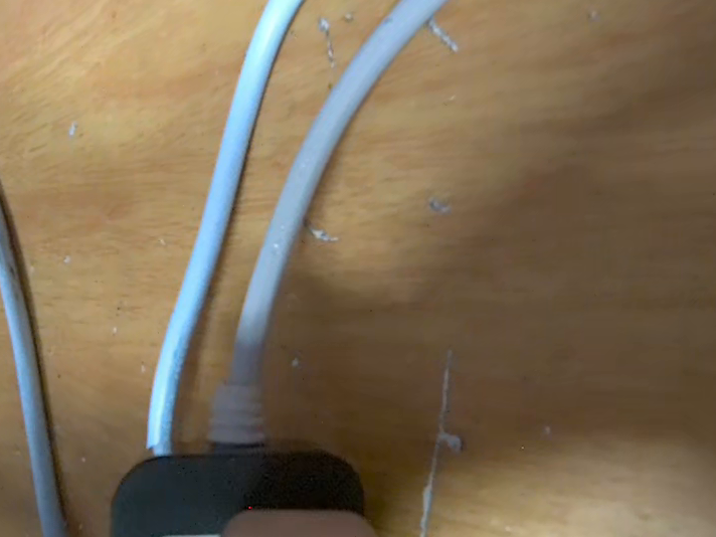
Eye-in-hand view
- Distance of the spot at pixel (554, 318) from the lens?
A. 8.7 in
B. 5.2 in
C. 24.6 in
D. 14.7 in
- B. 5.2 in
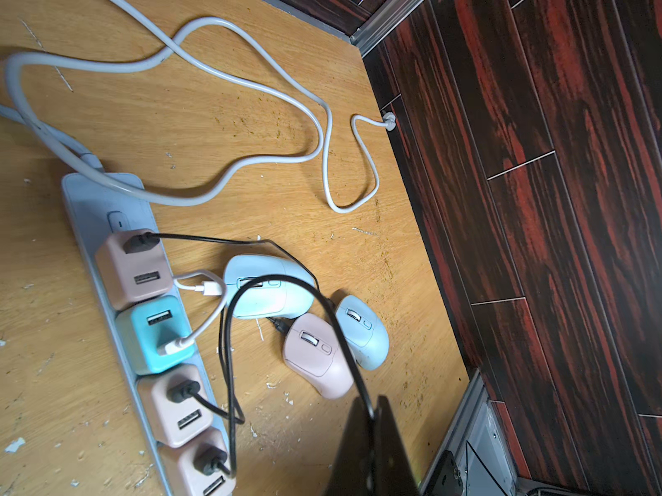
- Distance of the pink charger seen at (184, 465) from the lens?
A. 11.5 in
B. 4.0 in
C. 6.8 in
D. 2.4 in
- C. 6.8 in
